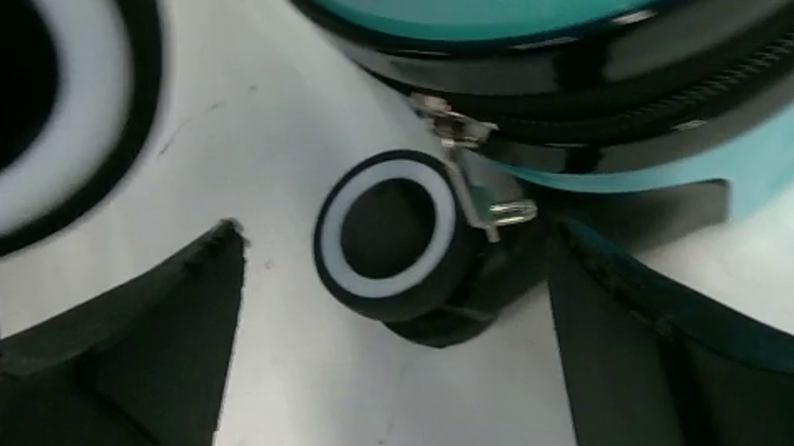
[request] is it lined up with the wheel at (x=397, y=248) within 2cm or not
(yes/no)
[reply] no
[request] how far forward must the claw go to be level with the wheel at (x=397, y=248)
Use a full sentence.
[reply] In the gripper's forward direction, the gap from the tips to the wheel at (x=397, y=248) measures 1.0in.
